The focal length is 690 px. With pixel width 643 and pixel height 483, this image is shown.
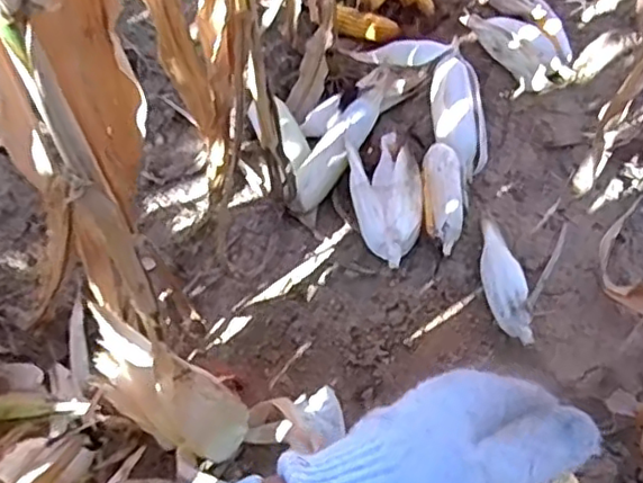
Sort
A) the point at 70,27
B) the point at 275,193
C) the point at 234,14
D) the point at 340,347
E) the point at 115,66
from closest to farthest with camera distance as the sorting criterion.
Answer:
the point at 70,27 < the point at 115,66 < the point at 234,14 < the point at 340,347 < the point at 275,193

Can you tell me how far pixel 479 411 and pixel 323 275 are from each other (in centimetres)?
67.6

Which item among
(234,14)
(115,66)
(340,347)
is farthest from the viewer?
(340,347)

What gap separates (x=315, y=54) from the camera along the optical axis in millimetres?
1178

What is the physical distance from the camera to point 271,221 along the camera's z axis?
3.455ft

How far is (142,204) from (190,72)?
28.6cm

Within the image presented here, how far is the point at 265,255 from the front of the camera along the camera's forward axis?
3.488 feet

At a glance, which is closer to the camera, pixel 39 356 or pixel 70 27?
pixel 70 27

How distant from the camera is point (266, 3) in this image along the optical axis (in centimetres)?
113.7

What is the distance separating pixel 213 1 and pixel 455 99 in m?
0.452

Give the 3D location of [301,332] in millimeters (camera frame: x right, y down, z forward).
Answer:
(-22, 124, 950)

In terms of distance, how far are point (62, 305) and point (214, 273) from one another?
200mm

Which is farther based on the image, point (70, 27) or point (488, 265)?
point (488, 265)

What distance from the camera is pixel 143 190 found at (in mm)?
1090

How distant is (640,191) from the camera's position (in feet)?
3.287

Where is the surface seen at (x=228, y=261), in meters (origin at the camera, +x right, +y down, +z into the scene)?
(-0.130, 0.030, 1.045)

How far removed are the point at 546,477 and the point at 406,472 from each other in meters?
0.064

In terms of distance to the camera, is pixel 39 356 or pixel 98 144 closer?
pixel 98 144

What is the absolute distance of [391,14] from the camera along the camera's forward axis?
4.665 feet

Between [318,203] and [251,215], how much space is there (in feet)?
0.339

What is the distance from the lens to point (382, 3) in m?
1.403

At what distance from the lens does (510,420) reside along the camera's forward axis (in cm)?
30.4

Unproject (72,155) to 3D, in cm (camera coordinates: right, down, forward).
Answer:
(-19.5, -6.8, 58.8)
